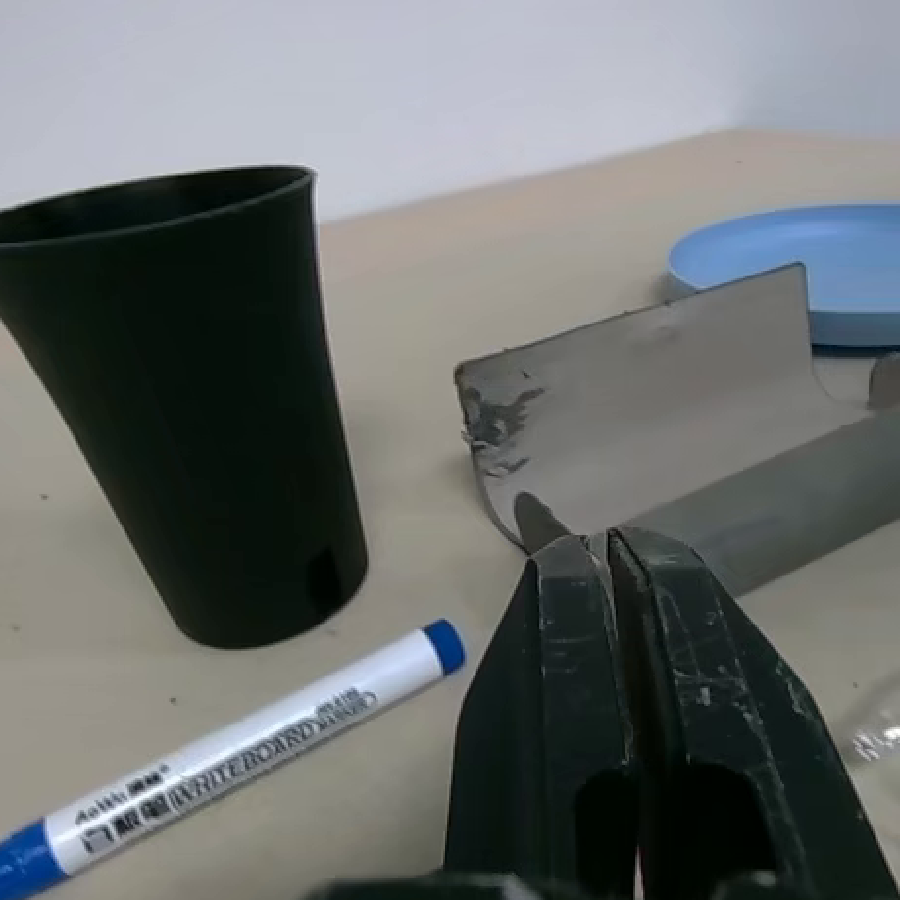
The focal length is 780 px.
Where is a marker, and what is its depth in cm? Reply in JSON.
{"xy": [55, 848], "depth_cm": 15.9}
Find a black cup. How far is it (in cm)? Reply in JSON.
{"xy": [159, 302], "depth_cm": 16.2}
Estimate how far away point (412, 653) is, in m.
0.192
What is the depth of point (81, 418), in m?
0.183
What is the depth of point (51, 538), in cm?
26.6
